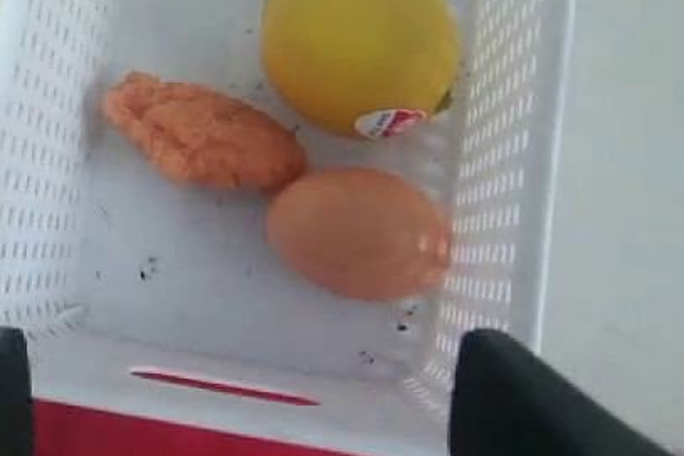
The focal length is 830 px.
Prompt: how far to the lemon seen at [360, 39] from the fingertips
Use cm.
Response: 14.7 centimeters

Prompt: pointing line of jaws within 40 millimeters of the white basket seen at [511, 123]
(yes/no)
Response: no

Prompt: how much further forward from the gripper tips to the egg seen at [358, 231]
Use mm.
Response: 128 millimeters

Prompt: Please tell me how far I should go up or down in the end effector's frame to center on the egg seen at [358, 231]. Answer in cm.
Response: down 3.6 centimeters

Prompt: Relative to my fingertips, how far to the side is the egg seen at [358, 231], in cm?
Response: right 3.7 centimeters

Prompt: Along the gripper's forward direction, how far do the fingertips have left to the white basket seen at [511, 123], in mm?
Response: 115 millimeters

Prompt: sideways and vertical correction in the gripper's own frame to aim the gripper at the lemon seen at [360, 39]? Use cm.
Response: right 3.7 centimeters / up 2.1 centimeters

